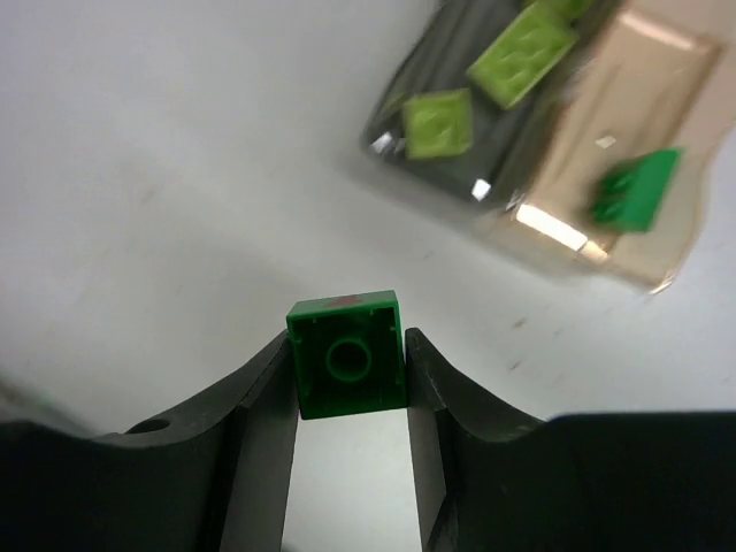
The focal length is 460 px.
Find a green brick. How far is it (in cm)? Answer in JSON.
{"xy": [537, 39], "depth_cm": 24.5}
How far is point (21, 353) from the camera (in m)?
0.310
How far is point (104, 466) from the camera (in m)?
0.043
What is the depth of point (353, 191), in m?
0.283
